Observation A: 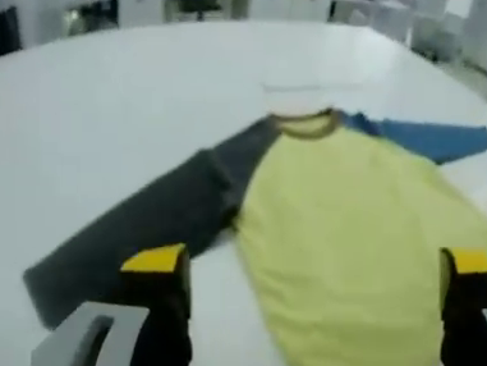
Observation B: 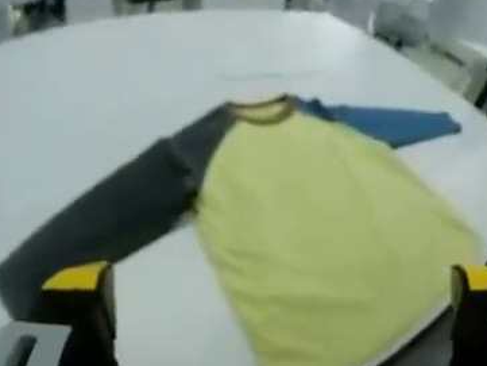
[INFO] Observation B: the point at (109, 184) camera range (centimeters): 35.9
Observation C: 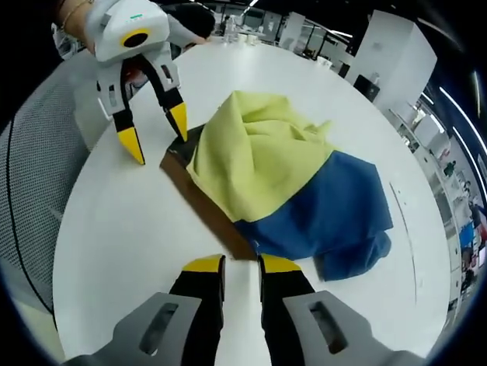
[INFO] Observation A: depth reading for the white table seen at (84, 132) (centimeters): 43.1
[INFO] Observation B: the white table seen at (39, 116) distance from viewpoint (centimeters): 44.2
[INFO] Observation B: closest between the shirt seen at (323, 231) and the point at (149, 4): shirt seen at (323, 231)
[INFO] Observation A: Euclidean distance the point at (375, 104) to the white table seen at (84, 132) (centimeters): 60.0
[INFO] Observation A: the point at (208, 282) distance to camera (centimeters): 27.2
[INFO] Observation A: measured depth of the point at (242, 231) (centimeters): 31.3
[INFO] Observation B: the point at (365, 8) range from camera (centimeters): 216.8
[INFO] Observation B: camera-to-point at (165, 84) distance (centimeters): 55.0
